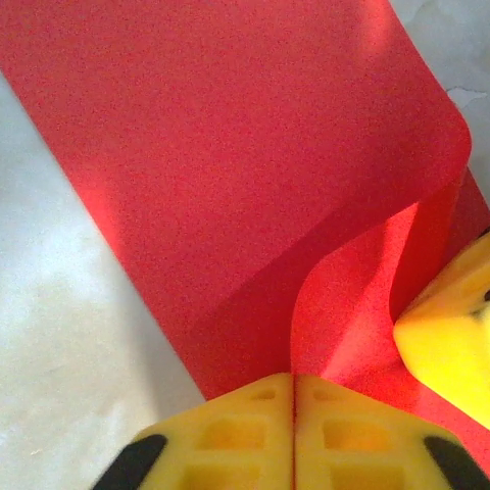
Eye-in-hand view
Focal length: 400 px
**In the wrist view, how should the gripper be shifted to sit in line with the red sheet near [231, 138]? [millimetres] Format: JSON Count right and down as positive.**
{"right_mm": -15, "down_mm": -54}

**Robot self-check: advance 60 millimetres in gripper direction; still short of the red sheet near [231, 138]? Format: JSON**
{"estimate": false}

